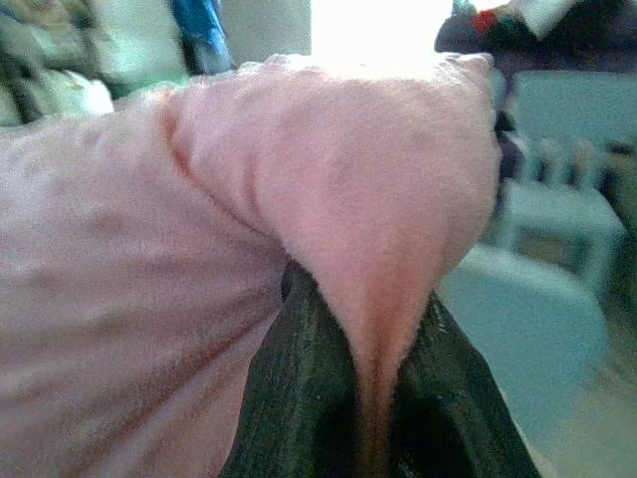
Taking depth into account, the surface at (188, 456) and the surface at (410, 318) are 6.2 cm apart.
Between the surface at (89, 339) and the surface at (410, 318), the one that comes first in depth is the surface at (410, 318).
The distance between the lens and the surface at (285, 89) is 9.4 cm.
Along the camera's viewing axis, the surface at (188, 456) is 9.0 cm out.
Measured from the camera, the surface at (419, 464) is 6.3 cm away.
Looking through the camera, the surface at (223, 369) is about 10.0 cm away.
